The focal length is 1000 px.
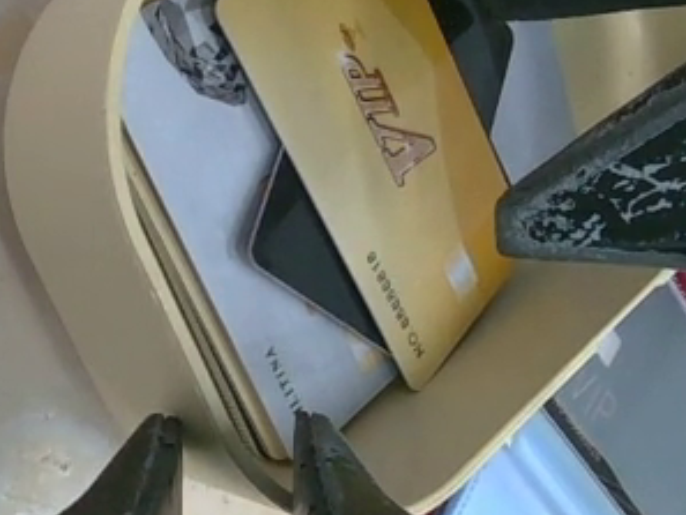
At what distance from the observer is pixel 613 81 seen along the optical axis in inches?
9.98

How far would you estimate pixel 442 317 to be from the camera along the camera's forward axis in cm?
20.6

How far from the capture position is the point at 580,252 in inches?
6.51

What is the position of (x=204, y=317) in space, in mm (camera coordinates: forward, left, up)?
(170, 24, -10)

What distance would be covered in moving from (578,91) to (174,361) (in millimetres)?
148

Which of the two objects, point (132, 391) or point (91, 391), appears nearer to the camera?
point (132, 391)

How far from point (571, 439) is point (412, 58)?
0.337 feet

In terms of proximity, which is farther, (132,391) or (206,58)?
(206,58)

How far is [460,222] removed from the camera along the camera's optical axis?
0.693 ft

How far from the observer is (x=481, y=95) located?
0.721ft

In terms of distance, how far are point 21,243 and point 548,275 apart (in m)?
0.11

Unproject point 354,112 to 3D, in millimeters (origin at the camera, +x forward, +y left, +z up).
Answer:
(192, -2, 27)

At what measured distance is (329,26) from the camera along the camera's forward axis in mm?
188

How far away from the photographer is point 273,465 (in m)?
0.15

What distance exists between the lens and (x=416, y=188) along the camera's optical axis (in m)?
0.20

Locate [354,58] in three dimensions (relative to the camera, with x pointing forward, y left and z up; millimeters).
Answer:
(193, -2, 37)

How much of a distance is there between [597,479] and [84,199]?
0.17 metres

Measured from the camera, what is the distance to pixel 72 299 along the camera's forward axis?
14.8 cm

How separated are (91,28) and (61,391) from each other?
0.07 metres

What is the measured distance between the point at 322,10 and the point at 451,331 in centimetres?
6.9
